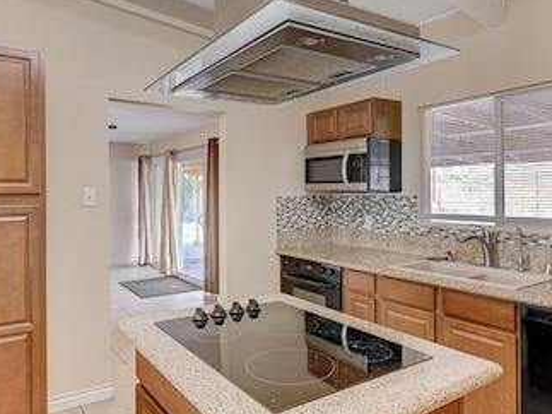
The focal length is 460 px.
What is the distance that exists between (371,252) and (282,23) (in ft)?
9.21

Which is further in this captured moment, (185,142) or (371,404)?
(185,142)

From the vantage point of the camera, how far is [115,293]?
616 cm

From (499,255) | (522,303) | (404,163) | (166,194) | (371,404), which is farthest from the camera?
(166,194)

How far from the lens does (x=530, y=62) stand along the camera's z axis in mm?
2744

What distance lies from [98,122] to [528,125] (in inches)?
110

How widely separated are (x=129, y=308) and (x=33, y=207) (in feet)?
11.0

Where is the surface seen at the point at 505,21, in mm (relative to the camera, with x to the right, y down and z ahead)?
(1463, -1186, 2859)

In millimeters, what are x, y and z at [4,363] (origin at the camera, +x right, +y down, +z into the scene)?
(-1308, 750, 2245)

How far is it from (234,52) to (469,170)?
7.82ft

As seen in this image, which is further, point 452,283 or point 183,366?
point 452,283

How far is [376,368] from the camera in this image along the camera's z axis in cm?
128

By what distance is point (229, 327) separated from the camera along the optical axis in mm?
1695

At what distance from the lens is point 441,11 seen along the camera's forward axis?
10.4ft

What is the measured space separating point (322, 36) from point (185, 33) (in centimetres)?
236

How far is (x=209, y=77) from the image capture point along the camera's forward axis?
1.63 m

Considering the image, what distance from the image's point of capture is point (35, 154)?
228cm

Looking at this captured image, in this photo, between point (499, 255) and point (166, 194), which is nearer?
point (499, 255)

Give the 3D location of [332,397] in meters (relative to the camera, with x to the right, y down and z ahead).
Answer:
(0.13, 0.45, 1.10)

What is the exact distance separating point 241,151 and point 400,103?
1.33 metres

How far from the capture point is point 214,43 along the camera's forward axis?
134 cm

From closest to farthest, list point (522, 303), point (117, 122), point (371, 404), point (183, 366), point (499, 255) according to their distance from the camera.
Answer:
1. point (371, 404)
2. point (183, 366)
3. point (522, 303)
4. point (499, 255)
5. point (117, 122)

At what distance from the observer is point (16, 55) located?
2.22 meters
